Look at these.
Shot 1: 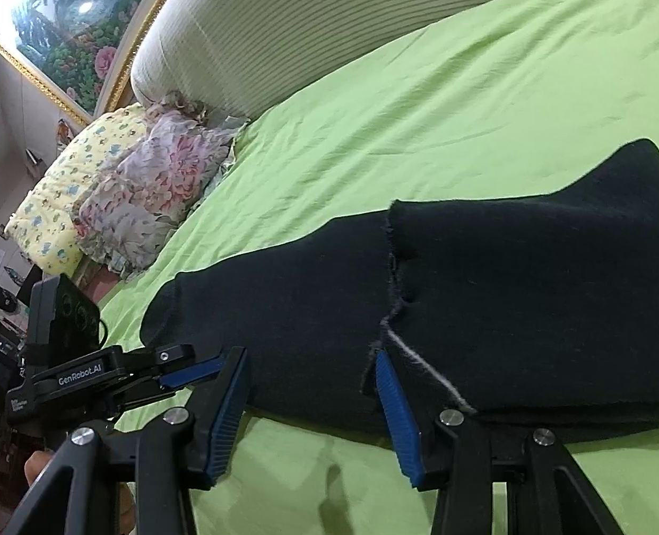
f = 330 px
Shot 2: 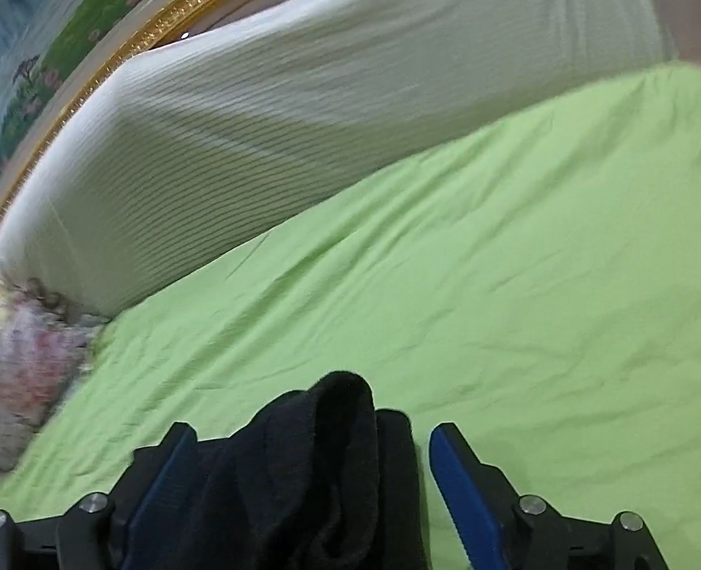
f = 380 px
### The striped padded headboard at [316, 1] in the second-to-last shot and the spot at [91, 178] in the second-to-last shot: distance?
Roughly 60.9 centimetres in a straight line.

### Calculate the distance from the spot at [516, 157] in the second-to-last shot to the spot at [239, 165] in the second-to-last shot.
I'd say 46.5 centimetres.

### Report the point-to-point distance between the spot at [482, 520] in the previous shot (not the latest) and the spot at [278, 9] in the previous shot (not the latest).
Estimated: 54.6 centimetres.

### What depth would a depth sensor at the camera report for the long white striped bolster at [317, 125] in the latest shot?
Approximately 41.9 centimetres.

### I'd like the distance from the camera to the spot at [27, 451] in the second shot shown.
46.4 centimetres from the camera.

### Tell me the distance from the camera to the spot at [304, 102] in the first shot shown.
Around 46.0 centimetres.

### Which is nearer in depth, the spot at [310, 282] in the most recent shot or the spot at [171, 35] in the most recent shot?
The spot at [310, 282] in the most recent shot, by the look of it.

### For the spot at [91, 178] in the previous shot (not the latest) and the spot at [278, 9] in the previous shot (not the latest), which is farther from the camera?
The spot at [91, 178] in the previous shot (not the latest) is the farther one.

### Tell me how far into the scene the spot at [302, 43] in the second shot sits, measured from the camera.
Roughly 37.1 centimetres.

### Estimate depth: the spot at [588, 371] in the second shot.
It's roughly 18.6 centimetres from the lens.

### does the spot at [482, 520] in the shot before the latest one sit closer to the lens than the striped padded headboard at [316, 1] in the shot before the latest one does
yes

